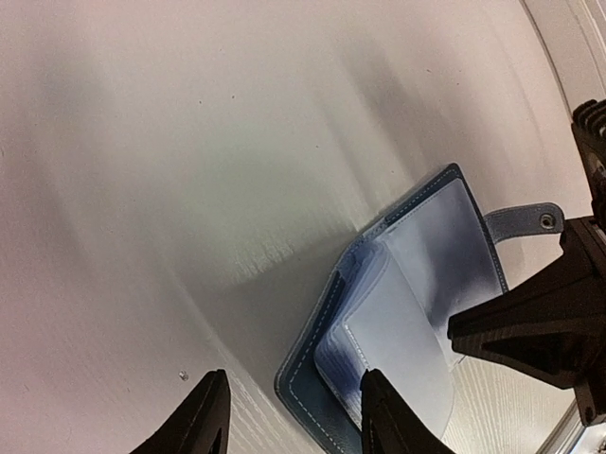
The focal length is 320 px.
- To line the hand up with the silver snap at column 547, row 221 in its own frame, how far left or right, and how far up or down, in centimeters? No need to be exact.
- right 14 cm and up 3 cm
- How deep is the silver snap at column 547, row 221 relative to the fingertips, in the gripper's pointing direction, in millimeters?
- about 65 mm
